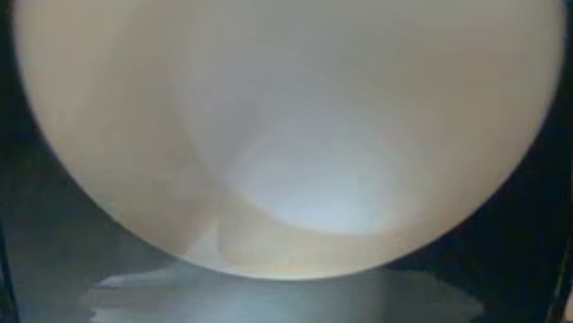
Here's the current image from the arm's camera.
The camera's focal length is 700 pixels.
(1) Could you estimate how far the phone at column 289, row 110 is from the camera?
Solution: Roughly 73 millimeters.
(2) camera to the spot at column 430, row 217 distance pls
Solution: Roughly 80 millimeters.
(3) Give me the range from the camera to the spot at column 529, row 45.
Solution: Roughly 70 millimeters.
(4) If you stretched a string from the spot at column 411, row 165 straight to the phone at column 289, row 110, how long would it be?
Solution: Roughly 15 millimeters.
